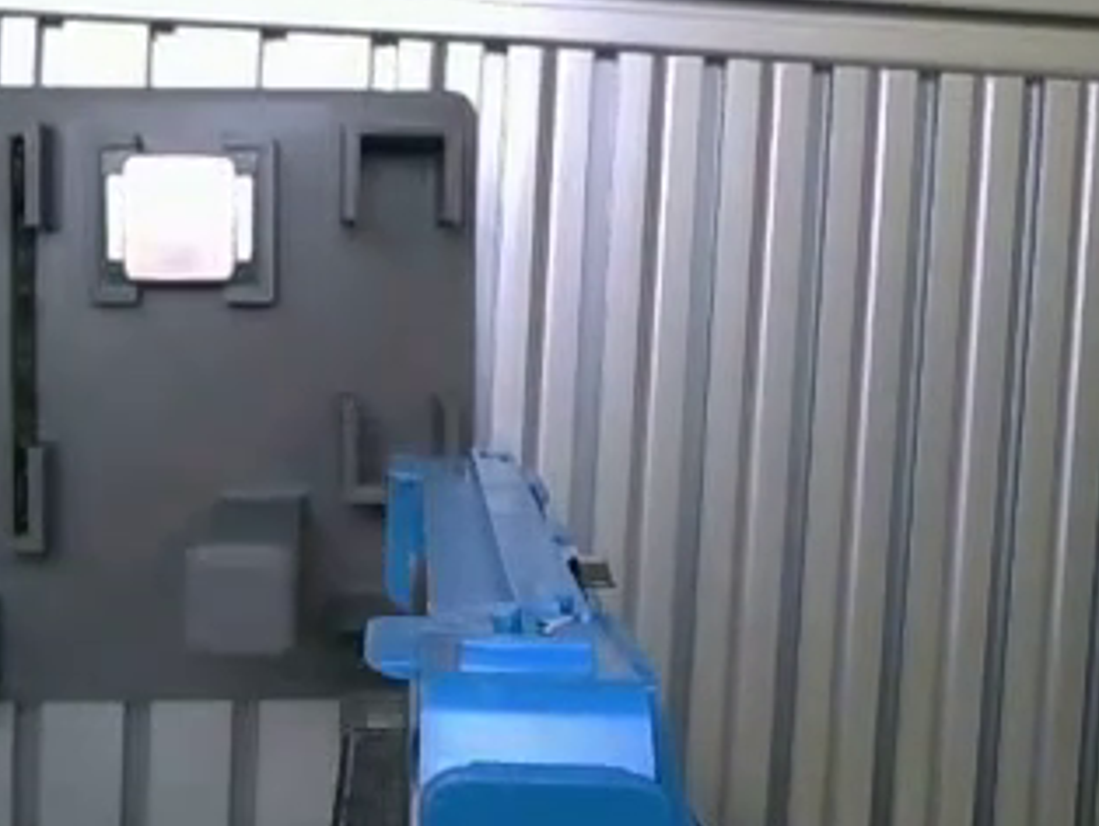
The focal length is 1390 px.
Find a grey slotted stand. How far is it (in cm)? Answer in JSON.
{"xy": [183, 309], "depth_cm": 48.3}
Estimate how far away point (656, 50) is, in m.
0.51
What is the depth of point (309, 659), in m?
0.49
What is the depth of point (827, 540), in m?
0.51
